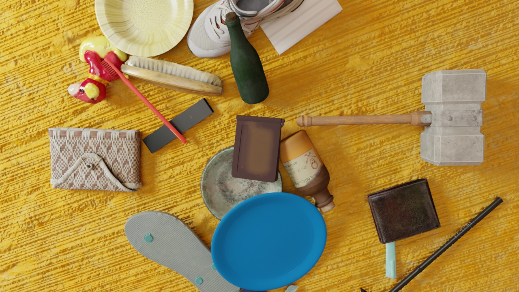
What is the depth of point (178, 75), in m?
0.679
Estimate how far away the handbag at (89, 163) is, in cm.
73.6
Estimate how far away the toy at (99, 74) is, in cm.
71.4
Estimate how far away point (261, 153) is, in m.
0.666
